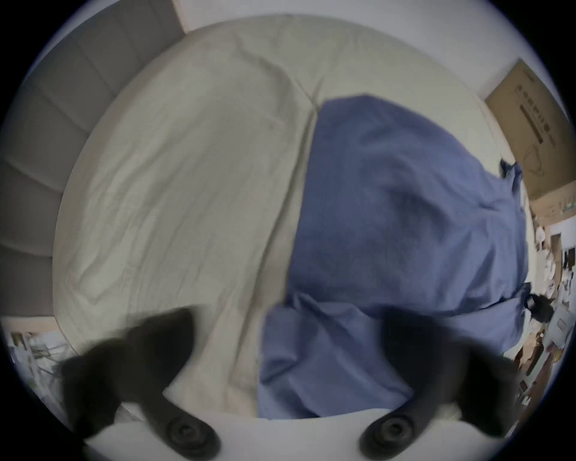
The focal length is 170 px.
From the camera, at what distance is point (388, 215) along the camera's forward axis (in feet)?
0.461

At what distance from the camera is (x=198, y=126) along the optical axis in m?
0.154

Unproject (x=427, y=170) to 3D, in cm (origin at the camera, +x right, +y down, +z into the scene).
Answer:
(15.2, -6.6, 13.9)

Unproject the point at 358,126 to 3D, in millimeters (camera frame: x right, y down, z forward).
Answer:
(75, -113, 151)

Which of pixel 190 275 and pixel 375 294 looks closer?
pixel 375 294

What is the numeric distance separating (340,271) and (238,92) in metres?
0.230

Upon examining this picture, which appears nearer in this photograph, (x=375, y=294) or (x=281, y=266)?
(x=375, y=294)

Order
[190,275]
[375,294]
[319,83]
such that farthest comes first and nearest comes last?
[319,83] > [190,275] > [375,294]

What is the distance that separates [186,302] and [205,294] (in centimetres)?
2.3

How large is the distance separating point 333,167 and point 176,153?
16.6 cm

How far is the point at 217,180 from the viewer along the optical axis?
0.143 metres

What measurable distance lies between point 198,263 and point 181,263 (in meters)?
0.019

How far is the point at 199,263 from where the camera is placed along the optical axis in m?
0.134

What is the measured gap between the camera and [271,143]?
14.7cm

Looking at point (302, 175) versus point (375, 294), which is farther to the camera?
point (302, 175)

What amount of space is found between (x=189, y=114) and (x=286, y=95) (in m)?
0.122

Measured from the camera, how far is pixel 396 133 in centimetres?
15.0

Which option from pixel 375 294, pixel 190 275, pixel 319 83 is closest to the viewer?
pixel 375 294

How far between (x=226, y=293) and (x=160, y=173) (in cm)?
14.4

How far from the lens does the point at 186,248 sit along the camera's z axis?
0.136 meters

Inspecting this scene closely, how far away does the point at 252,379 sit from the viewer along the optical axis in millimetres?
114

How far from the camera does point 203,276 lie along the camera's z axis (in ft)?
0.434

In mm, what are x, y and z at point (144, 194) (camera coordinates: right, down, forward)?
(-160, -42, 143)
